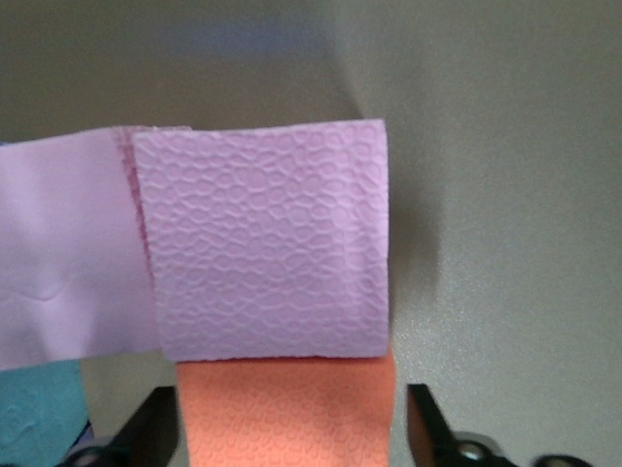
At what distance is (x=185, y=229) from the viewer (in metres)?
0.105

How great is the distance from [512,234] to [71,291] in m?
0.149

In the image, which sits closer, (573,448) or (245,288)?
(245,288)

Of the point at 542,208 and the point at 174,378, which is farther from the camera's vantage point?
the point at 174,378

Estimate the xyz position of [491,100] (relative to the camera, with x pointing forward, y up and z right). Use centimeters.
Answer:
(15.3, 4.8, 6.5)

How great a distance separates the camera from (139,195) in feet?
0.351

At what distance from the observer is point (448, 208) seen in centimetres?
16.2

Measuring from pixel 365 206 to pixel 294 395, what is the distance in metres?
0.058

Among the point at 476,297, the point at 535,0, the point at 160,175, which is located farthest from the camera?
the point at 476,297

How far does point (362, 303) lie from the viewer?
108 millimetres

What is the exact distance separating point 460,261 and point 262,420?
0.095 m

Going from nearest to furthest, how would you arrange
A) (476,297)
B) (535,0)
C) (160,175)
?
(160,175), (535,0), (476,297)

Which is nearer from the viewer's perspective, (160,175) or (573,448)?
(160,175)

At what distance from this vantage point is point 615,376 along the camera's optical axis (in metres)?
0.174

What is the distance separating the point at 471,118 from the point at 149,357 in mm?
160

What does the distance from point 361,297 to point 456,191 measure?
2.94 inches

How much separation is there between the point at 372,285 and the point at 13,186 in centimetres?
9.1

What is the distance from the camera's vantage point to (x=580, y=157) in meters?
0.156

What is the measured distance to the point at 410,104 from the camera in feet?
0.508

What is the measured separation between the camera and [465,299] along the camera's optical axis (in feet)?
0.557

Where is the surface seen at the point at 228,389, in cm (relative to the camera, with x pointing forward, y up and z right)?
(12.1, -4.4, -2.3)

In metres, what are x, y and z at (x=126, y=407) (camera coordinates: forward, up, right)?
(0.189, -0.076, -0.081)

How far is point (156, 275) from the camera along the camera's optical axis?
10.9 cm
